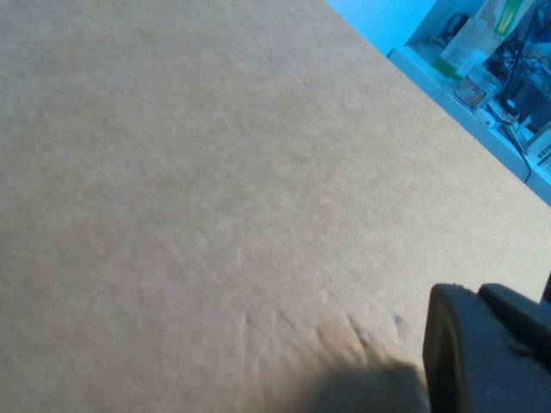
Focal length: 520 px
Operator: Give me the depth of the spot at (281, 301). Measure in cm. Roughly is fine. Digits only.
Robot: 13
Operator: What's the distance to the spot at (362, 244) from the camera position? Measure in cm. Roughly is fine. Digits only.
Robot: 16
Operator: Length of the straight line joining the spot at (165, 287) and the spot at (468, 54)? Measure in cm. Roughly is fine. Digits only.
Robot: 138
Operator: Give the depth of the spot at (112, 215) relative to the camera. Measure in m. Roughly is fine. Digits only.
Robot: 0.12
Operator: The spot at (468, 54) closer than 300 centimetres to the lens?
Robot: yes
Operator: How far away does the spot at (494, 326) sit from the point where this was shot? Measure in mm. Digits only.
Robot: 93
